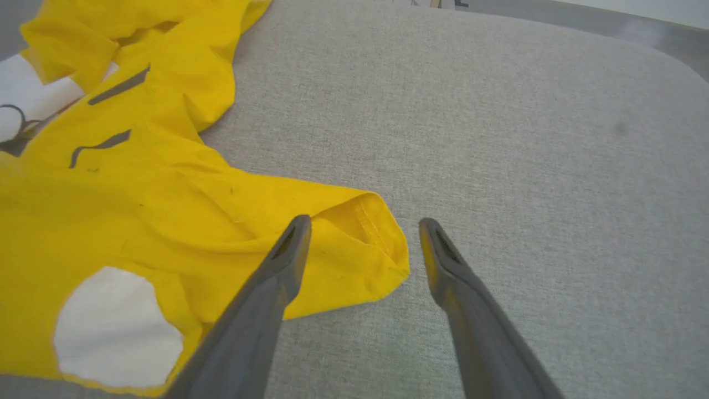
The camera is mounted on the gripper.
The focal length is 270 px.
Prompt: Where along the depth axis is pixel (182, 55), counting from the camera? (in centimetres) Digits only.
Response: 19.6

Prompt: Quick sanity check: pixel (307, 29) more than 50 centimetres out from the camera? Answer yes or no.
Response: no

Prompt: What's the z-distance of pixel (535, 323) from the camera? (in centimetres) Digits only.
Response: 14.7

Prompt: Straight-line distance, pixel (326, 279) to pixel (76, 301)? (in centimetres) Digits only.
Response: 12.3

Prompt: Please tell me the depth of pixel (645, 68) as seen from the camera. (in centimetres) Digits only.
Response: 25.3

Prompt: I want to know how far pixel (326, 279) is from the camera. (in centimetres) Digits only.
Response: 14.0

